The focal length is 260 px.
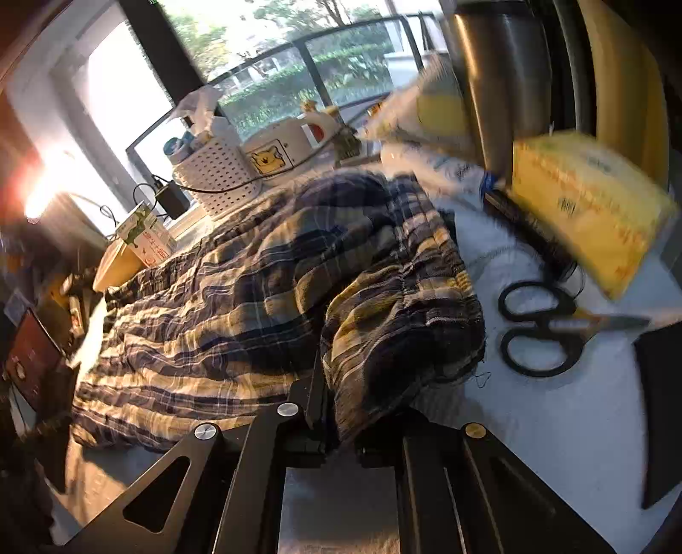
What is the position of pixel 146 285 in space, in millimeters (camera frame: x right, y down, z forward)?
(-241, -8, 265)

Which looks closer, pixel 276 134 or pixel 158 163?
pixel 276 134

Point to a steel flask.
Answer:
[507, 73]

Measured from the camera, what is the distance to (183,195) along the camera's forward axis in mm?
407

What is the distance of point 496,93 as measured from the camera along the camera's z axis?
0.12 meters

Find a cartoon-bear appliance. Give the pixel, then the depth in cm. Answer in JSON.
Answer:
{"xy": [277, 154], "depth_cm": 31.6}

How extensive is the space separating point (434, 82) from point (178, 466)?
25.6 cm

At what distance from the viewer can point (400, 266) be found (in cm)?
9.9

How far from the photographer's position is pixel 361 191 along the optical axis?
129 millimetres

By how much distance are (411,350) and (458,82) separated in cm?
20.7

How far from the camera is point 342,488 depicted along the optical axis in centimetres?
10.0

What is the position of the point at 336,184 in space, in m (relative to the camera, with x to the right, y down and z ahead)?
(-0.001, -0.058, 0.132)

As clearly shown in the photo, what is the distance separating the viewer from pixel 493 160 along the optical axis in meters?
0.17

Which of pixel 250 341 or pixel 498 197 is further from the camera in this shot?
pixel 498 197

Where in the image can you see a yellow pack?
(593, 209)

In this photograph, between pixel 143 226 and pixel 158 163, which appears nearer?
pixel 143 226

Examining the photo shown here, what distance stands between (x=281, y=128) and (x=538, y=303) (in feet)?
1.15

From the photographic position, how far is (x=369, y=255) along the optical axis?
0.11m

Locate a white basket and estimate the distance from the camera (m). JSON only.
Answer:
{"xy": [218, 175], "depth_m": 0.318}

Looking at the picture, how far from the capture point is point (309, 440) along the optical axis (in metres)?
0.07

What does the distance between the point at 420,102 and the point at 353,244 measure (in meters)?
0.15
